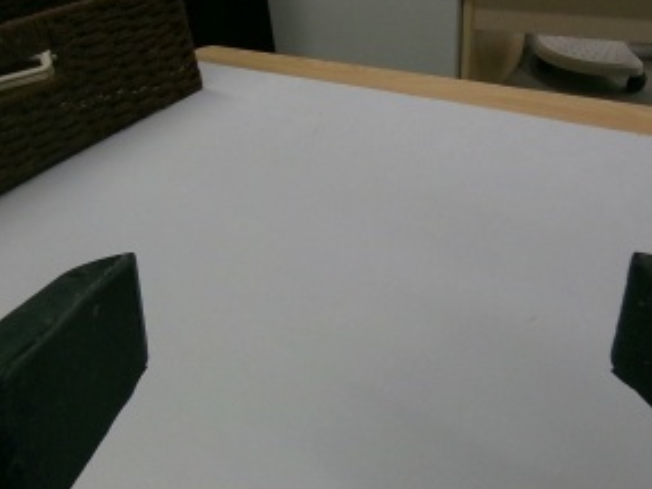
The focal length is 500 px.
Q1. Tell me if the surface at (403, 78) is farther away than the surface at (473, 151). (yes/no)
A1. yes

Q2. Give me the range from the camera to the surface at (541, 239). A rough figure will do.
A2. The camera is 30 cm from the surface at (541, 239).

Q3. What is the true 3D distance from the surface at (198, 128) to the surface at (403, 78)? A rough figure will do.
A3. Approximately 24 cm.

Q4. At what distance from the camera does the surface at (573, 226) appear? A rough figure will do.
A4. About 31 cm.

Q5. In this picture, how far from the camera is the surface at (541, 67)? A rough figure will do.
A5. It's 189 cm away.

Q6. Depth reading at the surface at (198, 128)? A rough figure will do.
A6. It's 48 cm away.

Q7. need distance the surface at (473, 151) to the surface at (185, 205)
A rough figure will do.
A7. About 23 cm apart.

